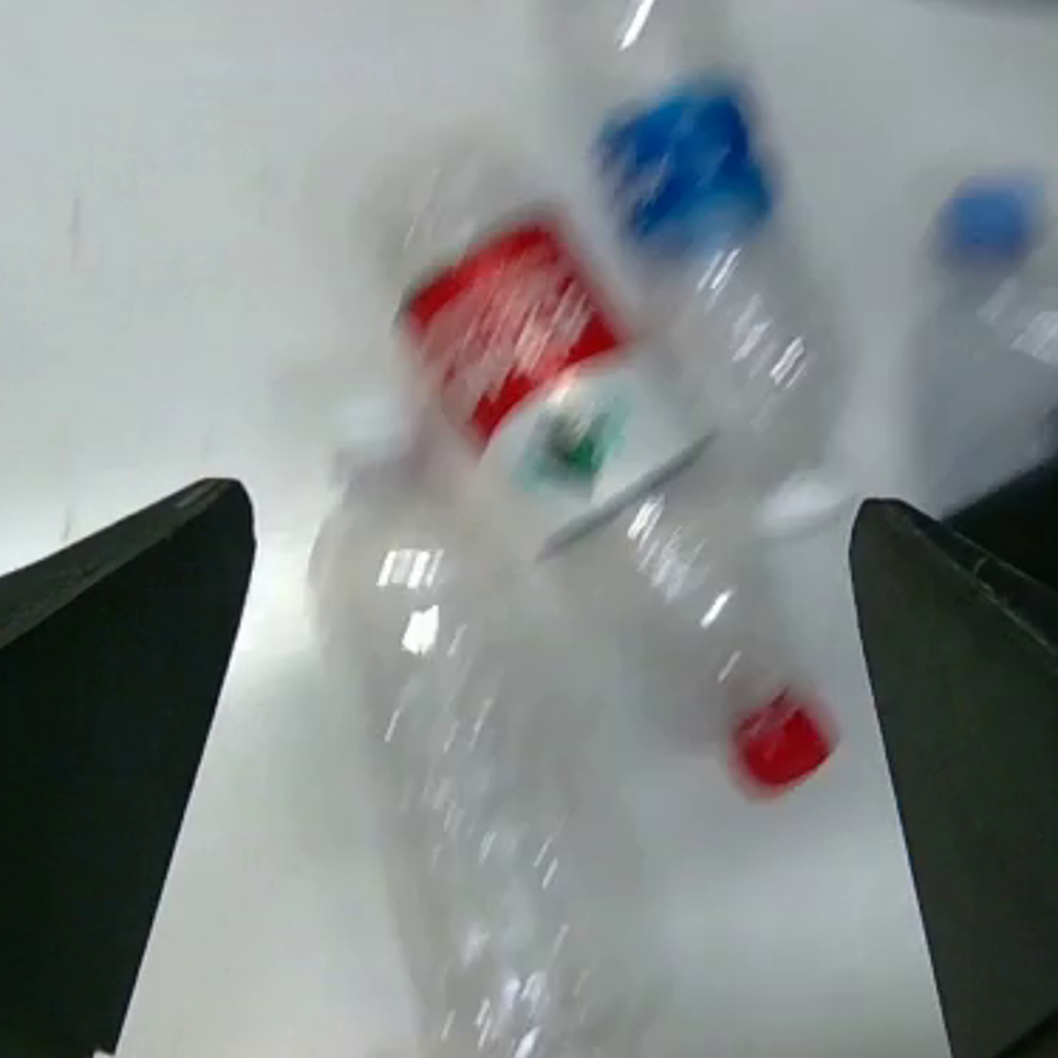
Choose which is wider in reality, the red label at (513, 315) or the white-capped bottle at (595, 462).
The white-capped bottle
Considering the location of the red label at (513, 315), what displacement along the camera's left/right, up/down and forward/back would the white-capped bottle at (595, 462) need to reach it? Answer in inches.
Left: 1.0 inches; up: 1.7 inches; forward: 0.5 inches
